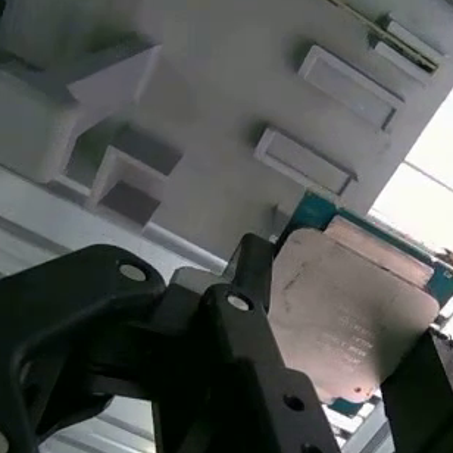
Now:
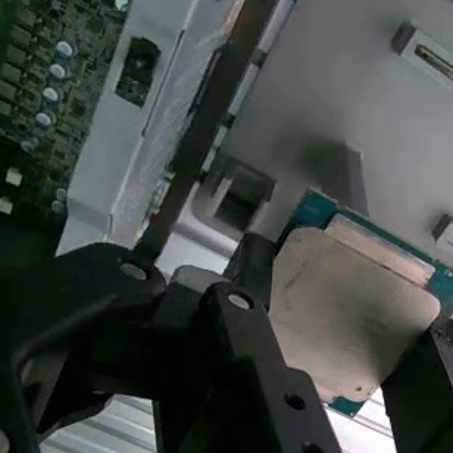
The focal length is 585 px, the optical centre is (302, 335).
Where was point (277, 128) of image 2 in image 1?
[55, 16]
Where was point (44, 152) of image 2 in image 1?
out of view
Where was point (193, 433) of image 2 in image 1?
on the gripper
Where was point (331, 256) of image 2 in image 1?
moved
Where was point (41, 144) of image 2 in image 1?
out of view
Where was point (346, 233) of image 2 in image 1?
moved
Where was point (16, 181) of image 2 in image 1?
out of view
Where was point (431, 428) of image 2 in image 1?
on the gripper
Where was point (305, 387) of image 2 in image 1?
on the gripper
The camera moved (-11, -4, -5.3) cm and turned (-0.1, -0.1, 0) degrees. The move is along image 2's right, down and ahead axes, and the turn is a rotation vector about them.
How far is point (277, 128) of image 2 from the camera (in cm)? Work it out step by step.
Same point in image 1: (55, 16)
Lens distortion: too large to triangulate
Depth ~ 34.7 cm
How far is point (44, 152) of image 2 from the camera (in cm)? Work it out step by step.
Same point in image 1: out of view, so can't triangulate
Depth ~ 34.4 cm
